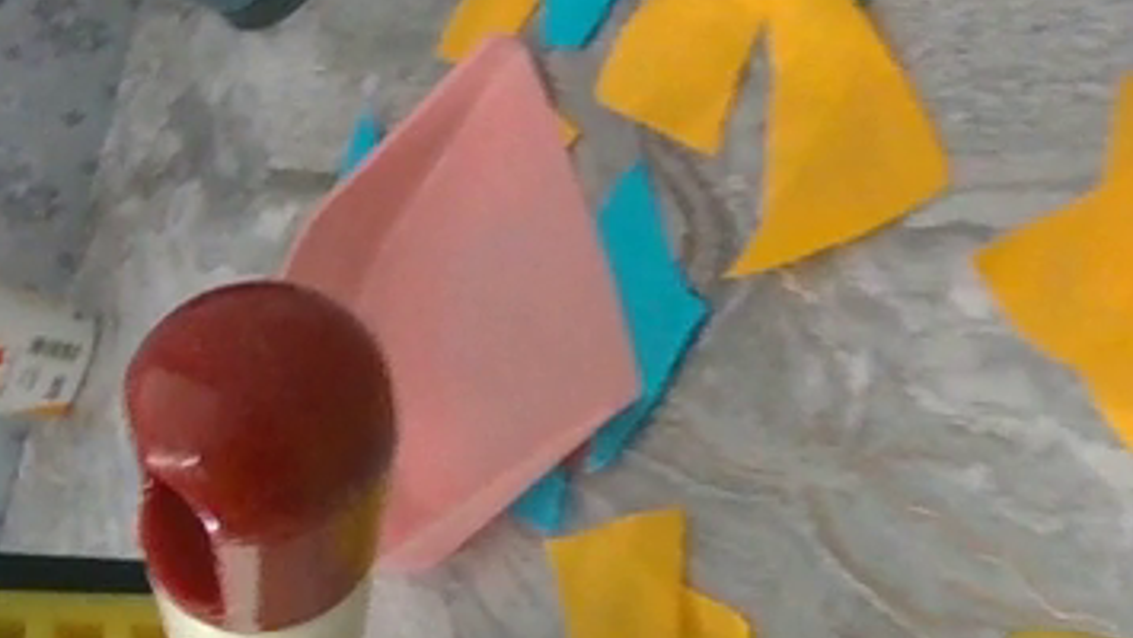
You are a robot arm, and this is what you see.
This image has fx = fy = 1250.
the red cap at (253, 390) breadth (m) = 0.020
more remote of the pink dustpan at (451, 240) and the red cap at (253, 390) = pink dustpan
